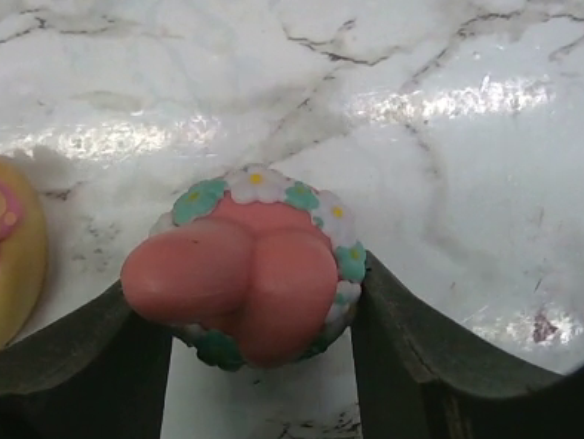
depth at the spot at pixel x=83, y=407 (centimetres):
7.9
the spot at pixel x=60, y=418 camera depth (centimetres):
7.1
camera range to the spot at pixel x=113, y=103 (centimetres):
16.5
